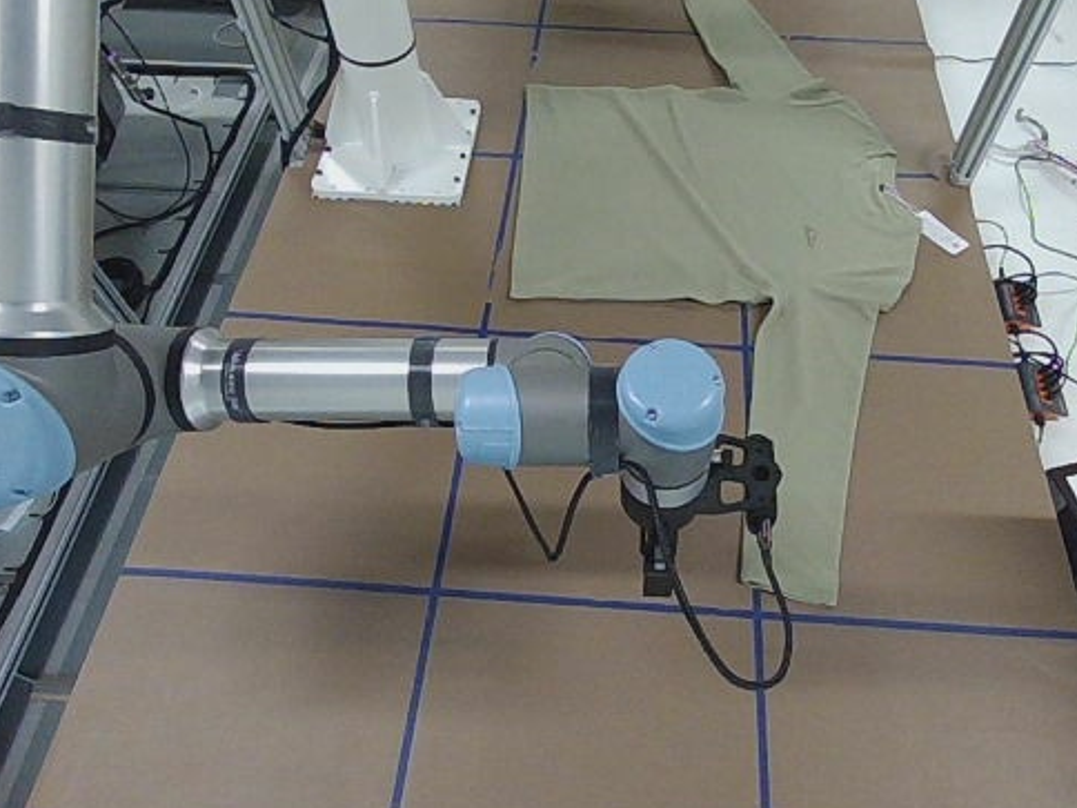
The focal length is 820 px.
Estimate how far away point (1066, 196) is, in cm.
157.2
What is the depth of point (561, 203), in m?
1.40
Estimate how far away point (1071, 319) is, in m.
1.39
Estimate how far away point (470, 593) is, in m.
1.02
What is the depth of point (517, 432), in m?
0.58
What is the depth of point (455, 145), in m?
1.46
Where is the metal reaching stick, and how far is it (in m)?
(1075, 174), 1.605 m
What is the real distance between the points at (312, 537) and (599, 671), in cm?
40.5
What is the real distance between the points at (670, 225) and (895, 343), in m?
0.40
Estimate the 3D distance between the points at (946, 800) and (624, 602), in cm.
40.6
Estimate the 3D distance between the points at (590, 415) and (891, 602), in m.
0.62
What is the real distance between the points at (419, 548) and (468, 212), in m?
0.60
